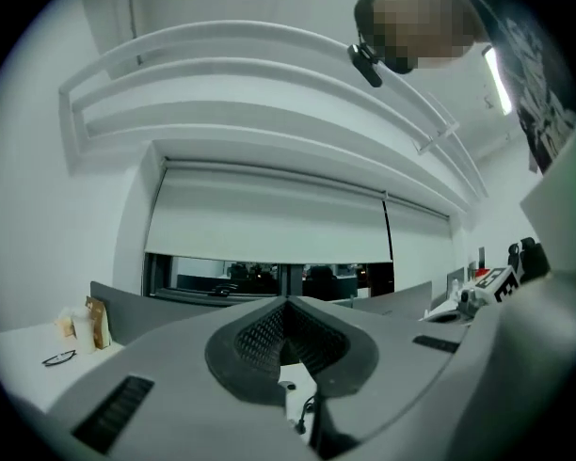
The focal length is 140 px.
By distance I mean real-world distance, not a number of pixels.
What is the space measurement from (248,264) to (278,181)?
588 mm

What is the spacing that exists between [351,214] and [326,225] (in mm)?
251

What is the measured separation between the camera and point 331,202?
981 millimetres

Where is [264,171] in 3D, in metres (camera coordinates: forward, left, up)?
(0.869, 0.148, 0.381)

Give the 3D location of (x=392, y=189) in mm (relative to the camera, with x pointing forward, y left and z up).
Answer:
(1076, -937, 364)

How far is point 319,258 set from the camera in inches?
33.80

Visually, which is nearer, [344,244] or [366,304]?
[366,304]

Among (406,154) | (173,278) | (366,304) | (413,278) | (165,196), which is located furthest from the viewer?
(413,278)

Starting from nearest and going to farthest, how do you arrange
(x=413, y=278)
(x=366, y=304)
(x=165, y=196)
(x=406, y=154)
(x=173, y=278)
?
1. (x=366, y=304)
2. (x=165, y=196)
3. (x=173, y=278)
4. (x=406, y=154)
5. (x=413, y=278)

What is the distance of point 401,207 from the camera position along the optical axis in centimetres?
120.2

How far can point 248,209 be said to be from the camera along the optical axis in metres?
0.819

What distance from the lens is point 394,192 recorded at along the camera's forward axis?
1.113m

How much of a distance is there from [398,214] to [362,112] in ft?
3.151

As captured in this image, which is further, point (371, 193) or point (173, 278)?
point (371, 193)

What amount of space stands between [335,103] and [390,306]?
3.915ft

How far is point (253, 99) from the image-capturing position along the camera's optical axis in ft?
2.059

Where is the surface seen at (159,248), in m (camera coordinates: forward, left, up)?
(0.634, 0.724, -0.106)

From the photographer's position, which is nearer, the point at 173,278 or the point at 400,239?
the point at 173,278

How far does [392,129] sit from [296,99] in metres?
0.722

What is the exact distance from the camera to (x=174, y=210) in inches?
27.67

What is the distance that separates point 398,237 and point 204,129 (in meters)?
1.674

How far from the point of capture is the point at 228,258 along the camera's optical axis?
727 mm

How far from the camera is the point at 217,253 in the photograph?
2.355 ft
